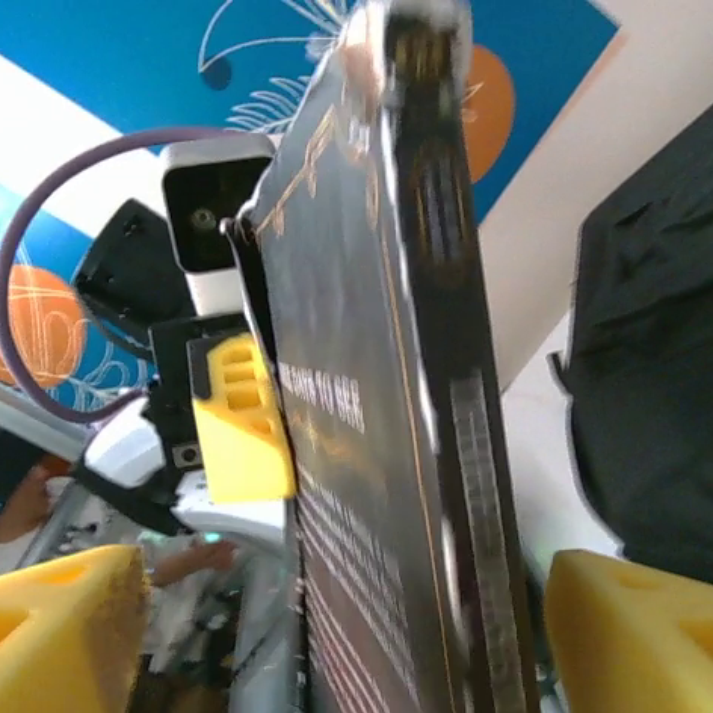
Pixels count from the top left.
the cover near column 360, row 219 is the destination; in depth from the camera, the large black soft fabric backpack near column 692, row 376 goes closer
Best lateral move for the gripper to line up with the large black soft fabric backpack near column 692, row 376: right.
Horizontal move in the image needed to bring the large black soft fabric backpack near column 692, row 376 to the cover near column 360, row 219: left.
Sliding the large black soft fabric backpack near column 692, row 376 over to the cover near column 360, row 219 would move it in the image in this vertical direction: up.
